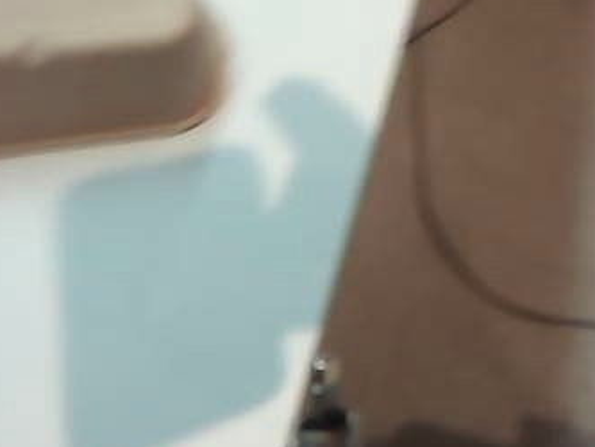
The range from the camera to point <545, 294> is 52 inches.
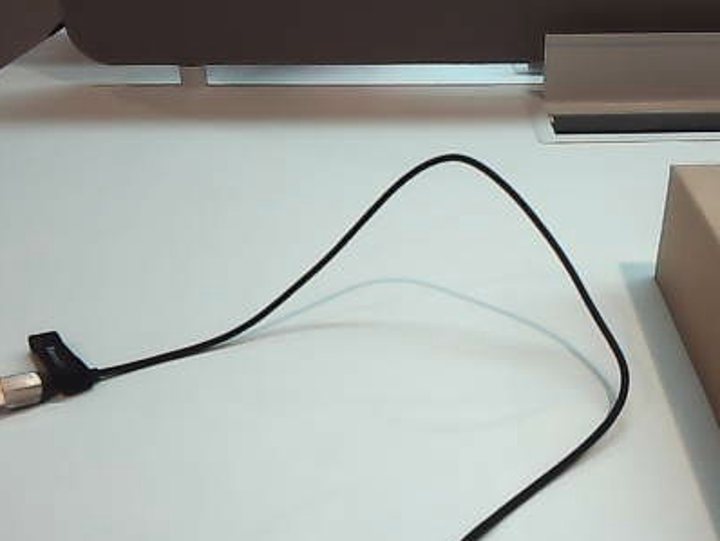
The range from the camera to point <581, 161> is 24 inches.
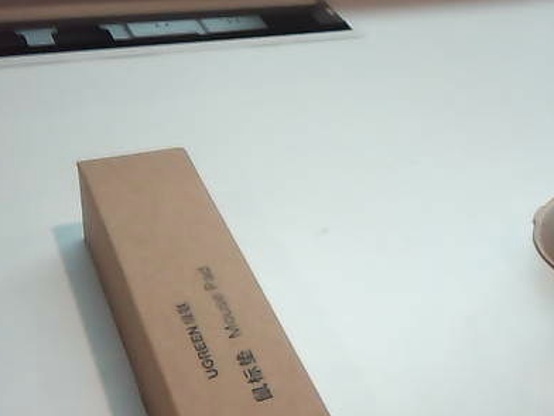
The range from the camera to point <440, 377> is 16 inches.
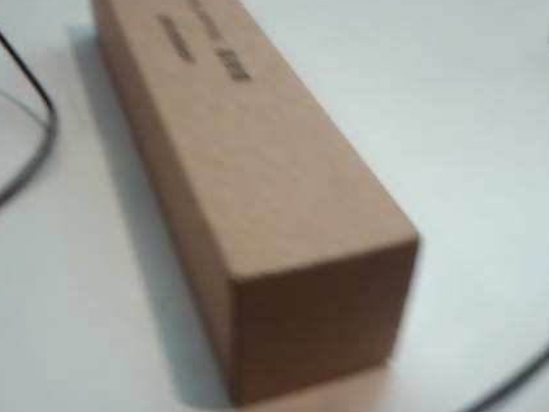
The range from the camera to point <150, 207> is 11 inches.
